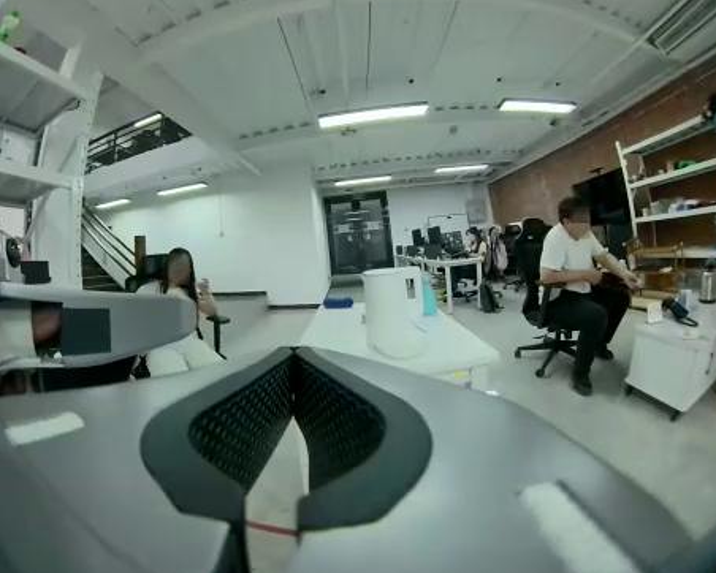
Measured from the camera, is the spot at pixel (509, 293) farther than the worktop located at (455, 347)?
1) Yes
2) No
1
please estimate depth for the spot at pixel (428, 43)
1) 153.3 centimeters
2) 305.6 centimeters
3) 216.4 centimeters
1
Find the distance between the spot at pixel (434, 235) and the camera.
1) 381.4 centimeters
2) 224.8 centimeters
1
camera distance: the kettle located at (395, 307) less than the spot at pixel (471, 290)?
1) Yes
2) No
1
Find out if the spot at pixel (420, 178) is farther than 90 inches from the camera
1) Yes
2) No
1
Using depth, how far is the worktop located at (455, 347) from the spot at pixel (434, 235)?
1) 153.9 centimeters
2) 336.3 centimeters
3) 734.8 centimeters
2
